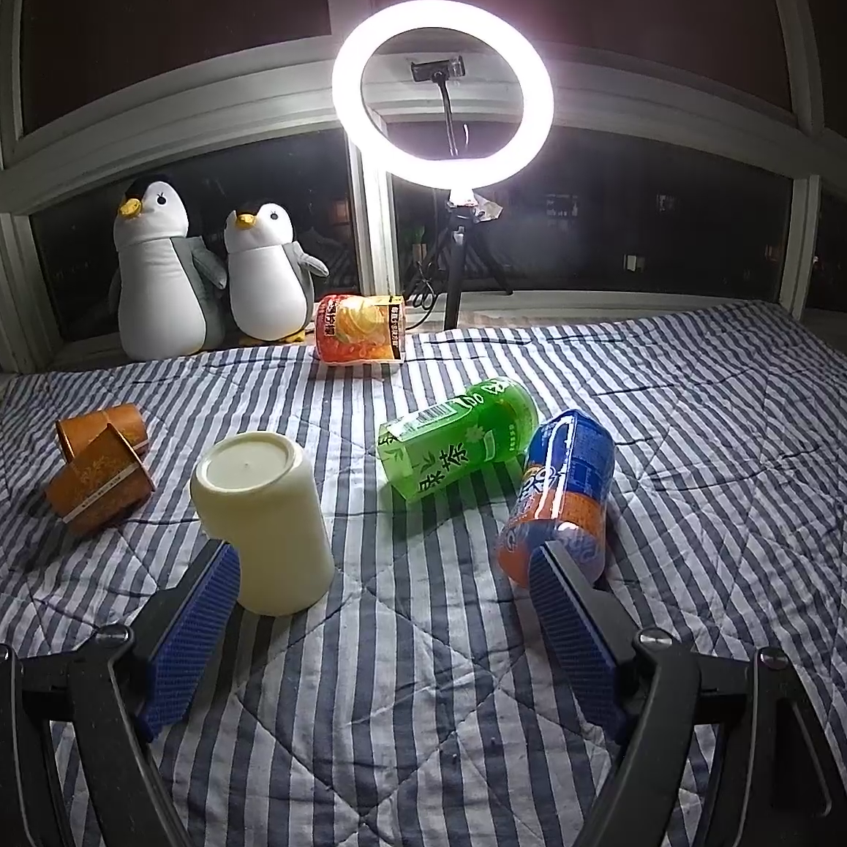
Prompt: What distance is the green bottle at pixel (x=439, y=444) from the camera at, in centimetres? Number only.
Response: 32.0

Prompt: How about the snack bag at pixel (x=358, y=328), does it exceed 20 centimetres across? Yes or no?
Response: no

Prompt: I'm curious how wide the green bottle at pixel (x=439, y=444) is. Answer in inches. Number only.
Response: 2.2

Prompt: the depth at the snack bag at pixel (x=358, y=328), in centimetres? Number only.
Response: 49.5

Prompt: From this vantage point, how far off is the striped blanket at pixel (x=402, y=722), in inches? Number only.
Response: 7.8

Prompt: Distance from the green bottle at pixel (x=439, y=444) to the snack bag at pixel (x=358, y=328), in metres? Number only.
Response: 0.223

